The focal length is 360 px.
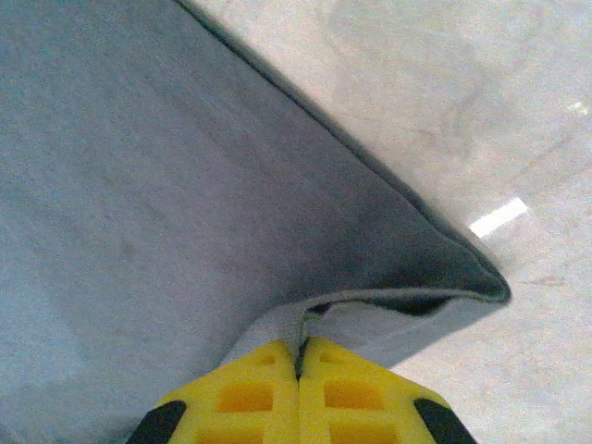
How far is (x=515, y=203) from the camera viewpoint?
0.416 ft

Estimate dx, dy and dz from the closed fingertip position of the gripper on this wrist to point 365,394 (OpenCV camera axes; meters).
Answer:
(0.013, -0.002, -0.022)

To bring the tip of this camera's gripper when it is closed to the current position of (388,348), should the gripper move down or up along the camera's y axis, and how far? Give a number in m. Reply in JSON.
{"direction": "down", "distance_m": 0.022}

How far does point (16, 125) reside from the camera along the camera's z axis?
0.545ft

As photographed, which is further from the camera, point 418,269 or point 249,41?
point 418,269

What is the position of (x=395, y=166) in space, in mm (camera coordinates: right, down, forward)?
(37, -20, 131)

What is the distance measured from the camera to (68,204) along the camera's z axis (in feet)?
0.602

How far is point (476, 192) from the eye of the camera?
12.8 cm

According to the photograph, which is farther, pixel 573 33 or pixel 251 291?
pixel 251 291

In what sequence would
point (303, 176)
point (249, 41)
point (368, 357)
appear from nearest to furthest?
point (249, 41) → point (303, 176) → point (368, 357)

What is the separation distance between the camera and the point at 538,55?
10.3 centimetres

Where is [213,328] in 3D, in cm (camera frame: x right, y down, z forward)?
(-4.4, 5.9, 20.4)

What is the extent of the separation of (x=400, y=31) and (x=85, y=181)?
15.1cm

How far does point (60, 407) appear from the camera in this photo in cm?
31.2

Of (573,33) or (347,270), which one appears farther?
(347,270)

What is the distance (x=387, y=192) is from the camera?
135 millimetres

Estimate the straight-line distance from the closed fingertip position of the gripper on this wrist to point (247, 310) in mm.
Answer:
100

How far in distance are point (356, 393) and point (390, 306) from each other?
80mm

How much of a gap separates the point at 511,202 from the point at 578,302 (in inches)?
2.10

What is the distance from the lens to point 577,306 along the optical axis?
14.1cm

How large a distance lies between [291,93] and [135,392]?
0.809ft

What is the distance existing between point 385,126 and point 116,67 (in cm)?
10.4

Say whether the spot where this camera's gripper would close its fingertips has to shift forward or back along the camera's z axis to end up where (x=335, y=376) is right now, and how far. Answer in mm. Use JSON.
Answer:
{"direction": "back", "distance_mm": 22}

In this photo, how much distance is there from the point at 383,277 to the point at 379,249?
0.045 ft

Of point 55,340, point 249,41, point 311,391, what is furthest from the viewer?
point 55,340

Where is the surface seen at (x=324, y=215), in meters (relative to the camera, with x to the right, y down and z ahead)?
(0.013, -0.003, 0.148)

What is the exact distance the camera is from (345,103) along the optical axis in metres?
0.124
